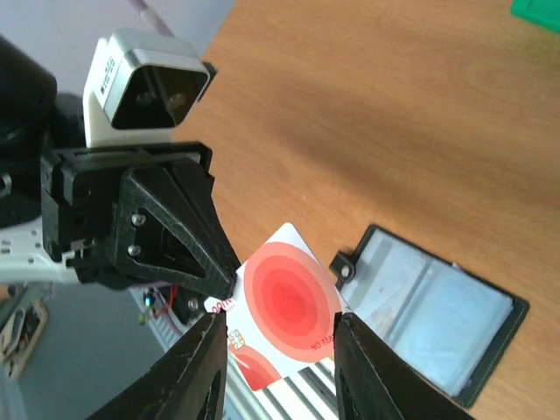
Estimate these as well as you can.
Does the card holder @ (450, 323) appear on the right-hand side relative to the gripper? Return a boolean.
True
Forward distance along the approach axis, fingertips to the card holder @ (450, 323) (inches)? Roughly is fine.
6 inches from the fingertips.
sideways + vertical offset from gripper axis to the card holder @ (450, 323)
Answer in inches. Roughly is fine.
Move 6 inches to the right and 6 inches down.
